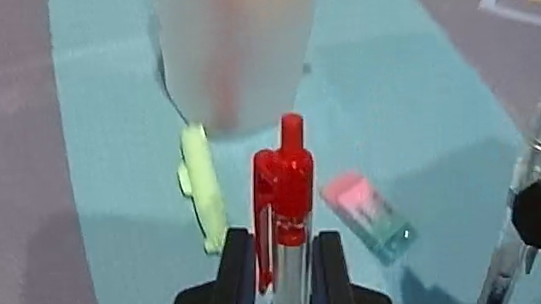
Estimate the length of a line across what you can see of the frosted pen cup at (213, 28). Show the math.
Physical size ≈ 7.1 cm
Edges: (156, 17), (305, 48)
Size in pixels = √((305 − 156)² + (48 − 17)²) = 152 px
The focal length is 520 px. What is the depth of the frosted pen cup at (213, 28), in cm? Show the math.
Distance = focal length × physical size ÷ size in pixels = 520 × 7.1 ÷ 152 = 24.3 cm
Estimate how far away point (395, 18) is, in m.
0.35
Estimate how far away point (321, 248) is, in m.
0.12
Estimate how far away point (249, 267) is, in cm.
11.1
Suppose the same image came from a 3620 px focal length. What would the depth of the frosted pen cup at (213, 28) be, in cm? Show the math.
Distance = focal length × physical size ÷ size in pixels = 3620 × 7.1 ÷ 152 = 169.1 cm
